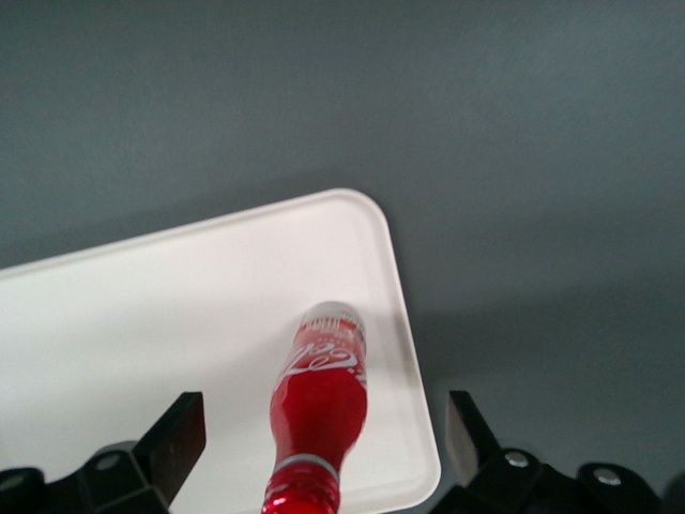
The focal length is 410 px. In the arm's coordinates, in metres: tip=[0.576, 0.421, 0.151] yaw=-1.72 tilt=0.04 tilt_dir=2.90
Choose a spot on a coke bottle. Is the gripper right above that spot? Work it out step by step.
Coke bottle: pixel (319, 393)
Spot straight below the gripper: (336, 291)
Error right in the image ≈ -0.002 m
Error up in the image ≈ -0.010 m
Image right, in the arm's axes = (cos(yaw), sin(yaw)) = (cos(-1.72), sin(-1.72)) = (-0.149, -0.989)
Image up, in the arm's axes = (-sin(yaw), cos(yaw)) = (0.989, -0.149)
Move = error right × image right + error up × image up = -0.002 × (-0.149, -0.989) + (-0.010) × (0.989, -0.149) = (-0.010, 0.003) m
New position = tip + move = (0.576, 0.421) + (-0.010, 0.003) = (0.566, 0.424) m
Distance to move = √((-0.010)² + 0.003²) = 0.010 m
Lined up (within 0.02 m)? 0.010 < 0.02, so yes
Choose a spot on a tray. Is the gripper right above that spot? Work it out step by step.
Tray: pixel (118, 327)
Spot straight below the gripper: (336, 291)
Error right in the image ≈ -0.173 m
Error up in the image ≈ -0.025 m
Image right, in the arm's axes = (cos(yaw), sin(yaw)) = (cos(-1.72), sin(-1.72)) = (-0.149, -0.989)
Image up, in the arm's axes = (-sin(yaw), cos(yaw)) = (0.989, -0.149)
Move = error right × image right + error up × image up = -0.173 × (-0.149, -0.989) + (-0.025) × (0.989, -0.149) = (0.001, 0.175) m
New position = tip + move = (0.576, 0.421) + (0.001, 0.175) = (0.577, 0.596) m
Distance to move = √(0.001² + 0.175²) = 0.175 m
Lined up (within 0.02 m)? 0.175 ≥ 0.02, so no
